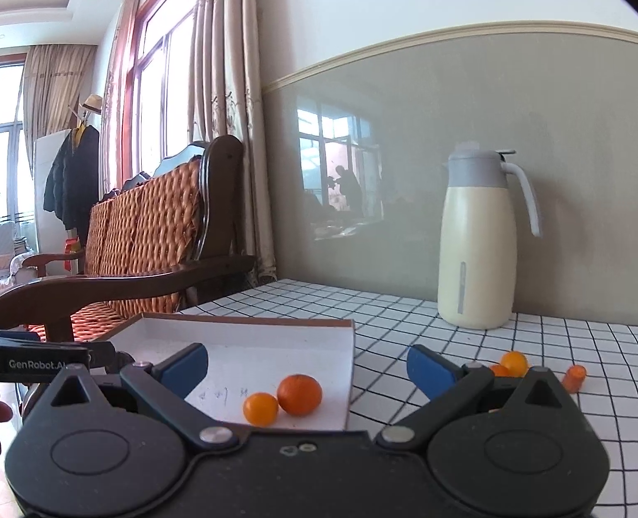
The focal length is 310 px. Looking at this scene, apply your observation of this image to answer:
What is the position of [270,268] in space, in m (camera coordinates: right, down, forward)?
(-0.135, 0.026, 0.853)

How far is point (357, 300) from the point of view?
2.003 ft

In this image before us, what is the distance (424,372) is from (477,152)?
1.315 feet

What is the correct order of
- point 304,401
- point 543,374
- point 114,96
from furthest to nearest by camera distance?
point 114,96 → point 304,401 → point 543,374

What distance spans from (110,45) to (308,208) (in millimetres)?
3193

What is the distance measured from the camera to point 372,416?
0.857 ft

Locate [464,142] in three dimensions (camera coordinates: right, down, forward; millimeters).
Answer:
(280, -228, 520)

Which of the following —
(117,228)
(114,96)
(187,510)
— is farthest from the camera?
(114,96)

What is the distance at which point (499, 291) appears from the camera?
1.344 ft

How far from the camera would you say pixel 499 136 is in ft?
1.553

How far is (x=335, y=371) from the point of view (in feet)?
1.128

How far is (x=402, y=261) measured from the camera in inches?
25.26

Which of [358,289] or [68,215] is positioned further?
[68,215]

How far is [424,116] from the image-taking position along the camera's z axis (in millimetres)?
559

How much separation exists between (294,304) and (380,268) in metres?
0.210

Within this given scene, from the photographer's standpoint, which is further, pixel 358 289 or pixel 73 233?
pixel 73 233

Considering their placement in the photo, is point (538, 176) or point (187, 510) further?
point (538, 176)

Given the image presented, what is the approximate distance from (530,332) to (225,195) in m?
0.756

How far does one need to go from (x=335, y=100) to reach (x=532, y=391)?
2.445 ft

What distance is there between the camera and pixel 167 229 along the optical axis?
0.832 meters

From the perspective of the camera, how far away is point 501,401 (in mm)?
74

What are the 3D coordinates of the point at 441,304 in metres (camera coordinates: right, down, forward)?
(0.201, 0.072, 0.473)

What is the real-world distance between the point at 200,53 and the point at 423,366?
1.135 m
